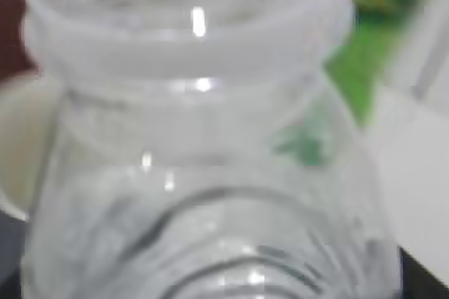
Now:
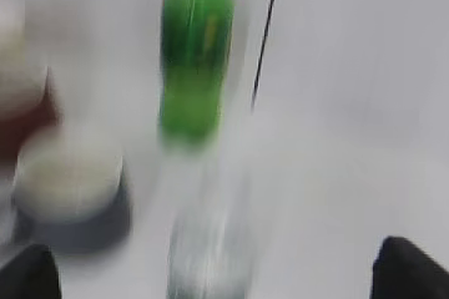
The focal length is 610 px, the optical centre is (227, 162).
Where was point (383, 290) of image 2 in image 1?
on the gripper
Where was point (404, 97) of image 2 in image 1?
out of view
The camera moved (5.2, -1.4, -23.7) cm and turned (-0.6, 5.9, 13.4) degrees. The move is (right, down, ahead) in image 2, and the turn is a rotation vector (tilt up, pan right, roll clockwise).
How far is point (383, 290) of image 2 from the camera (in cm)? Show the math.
Same point in image 1: it moves with the camera, so can't triangulate
Depth by eye ≈ 11.4 cm
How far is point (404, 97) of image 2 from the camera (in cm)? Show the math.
Same point in image 1: out of view, so can't triangulate
Depth by eye ≈ 60.6 cm
